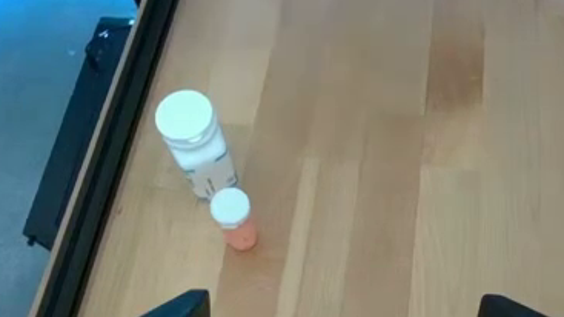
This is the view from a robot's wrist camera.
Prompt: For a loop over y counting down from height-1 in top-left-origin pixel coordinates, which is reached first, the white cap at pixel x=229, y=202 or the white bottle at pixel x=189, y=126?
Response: the white cap

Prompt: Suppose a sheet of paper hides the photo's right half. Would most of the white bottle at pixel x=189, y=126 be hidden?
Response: no

